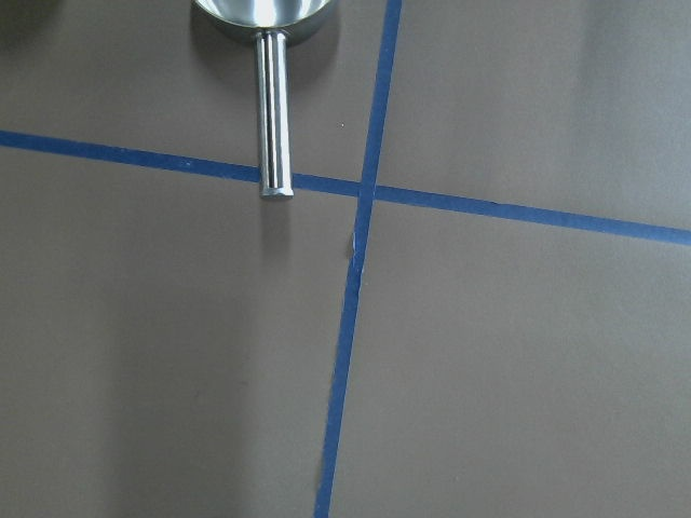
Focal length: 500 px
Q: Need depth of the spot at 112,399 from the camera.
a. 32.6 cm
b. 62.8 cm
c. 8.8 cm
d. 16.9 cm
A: a
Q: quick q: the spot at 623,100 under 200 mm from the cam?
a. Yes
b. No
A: b
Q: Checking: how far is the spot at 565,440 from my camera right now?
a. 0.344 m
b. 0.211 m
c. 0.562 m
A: a
